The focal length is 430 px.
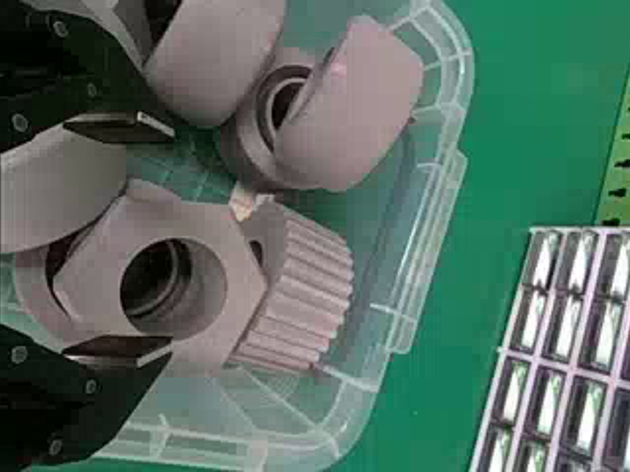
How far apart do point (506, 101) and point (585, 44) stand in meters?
0.219

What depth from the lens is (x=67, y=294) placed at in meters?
0.191

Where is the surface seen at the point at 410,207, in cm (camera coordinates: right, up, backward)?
(5.9, 1.8, -25.7)

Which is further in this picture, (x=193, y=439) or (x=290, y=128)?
(x=290, y=128)

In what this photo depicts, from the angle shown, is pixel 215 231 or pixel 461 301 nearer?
pixel 215 231

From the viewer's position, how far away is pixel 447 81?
269 mm

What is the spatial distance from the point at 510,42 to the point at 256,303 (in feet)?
1.565

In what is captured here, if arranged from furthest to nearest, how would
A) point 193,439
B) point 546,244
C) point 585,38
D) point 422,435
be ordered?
point 585,38 → point 546,244 → point 422,435 → point 193,439

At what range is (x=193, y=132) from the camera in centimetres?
31.8

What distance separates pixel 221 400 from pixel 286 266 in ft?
0.266

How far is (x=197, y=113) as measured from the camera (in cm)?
25.3

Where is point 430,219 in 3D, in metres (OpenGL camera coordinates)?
(0.070, 0.010, -0.253)

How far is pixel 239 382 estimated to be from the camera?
0.284m

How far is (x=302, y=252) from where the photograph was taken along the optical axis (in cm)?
24.7

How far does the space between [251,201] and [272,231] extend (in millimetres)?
84

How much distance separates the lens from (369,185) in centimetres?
31.0

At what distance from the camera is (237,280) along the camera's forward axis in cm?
22.7

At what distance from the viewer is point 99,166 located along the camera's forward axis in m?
0.213

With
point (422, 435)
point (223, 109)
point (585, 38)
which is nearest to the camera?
point (223, 109)

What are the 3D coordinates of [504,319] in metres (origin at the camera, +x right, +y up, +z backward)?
(0.237, -0.105, -0.509)

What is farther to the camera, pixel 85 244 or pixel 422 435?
pixel 422 435

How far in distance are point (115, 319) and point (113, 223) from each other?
4.3 centimetres

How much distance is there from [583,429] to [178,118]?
45.8 centimetres
